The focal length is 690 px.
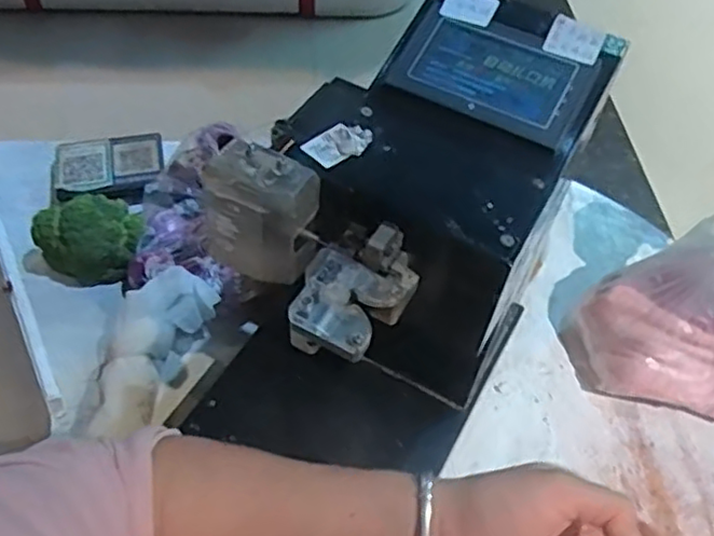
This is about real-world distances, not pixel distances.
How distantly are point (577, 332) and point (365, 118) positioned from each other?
1.432 ft

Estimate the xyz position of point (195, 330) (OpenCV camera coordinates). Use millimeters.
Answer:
(-188, 73, 801)

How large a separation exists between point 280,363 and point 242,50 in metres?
2.037

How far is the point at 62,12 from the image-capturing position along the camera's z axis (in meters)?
2.565

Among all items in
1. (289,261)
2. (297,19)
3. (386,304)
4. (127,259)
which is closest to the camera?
(386,304)

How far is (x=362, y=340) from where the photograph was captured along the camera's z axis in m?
0.423

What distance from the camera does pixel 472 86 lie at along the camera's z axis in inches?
19.60

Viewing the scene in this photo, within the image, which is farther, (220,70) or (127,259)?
(220,70)

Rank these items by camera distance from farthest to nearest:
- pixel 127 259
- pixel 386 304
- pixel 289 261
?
pixel 127 259 > pixel 289 261 > pixel 386 304

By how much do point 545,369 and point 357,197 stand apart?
17.48 inches

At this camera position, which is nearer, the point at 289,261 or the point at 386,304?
the point at 386,304

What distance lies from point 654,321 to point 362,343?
1.467ft

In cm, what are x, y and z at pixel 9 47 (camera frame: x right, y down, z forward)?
(-121.1, -76.6, 238.8)

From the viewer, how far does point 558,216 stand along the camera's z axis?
0.923 m

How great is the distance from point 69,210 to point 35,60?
6.345ft

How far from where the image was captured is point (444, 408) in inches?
28.45

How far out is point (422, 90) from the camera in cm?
50.3

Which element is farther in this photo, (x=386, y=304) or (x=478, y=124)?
(x=478, y=124)

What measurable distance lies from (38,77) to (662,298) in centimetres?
232.9

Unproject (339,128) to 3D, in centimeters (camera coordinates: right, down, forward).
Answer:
(-1.3, -9.8, 48.1)

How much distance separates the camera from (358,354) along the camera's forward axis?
1.398 feet

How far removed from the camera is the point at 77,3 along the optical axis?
8.428ft

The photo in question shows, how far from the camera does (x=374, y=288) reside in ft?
1.469
